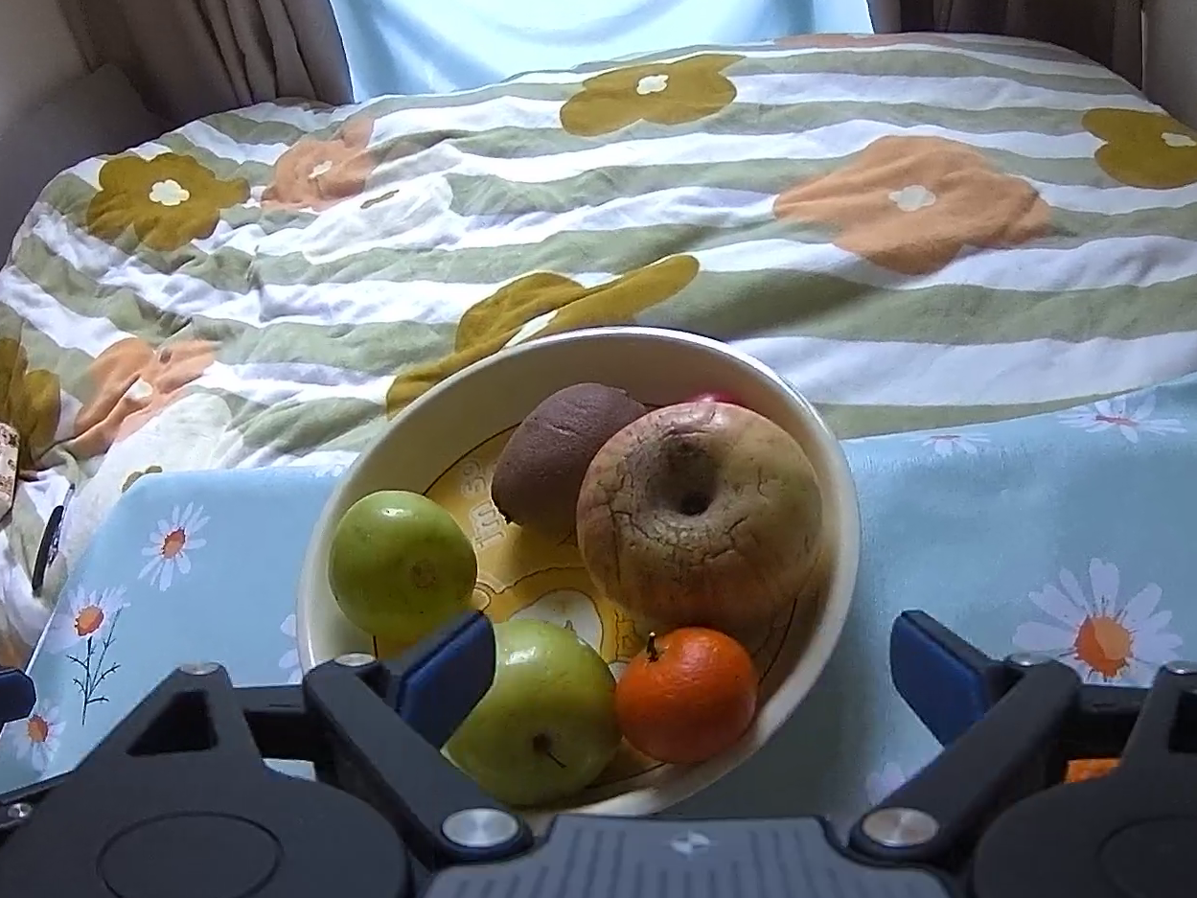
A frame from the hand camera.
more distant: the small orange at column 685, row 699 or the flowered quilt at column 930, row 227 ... flowered quilt
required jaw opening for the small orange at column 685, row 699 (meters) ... 0.037
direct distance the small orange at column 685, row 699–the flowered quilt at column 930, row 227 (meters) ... 0.609
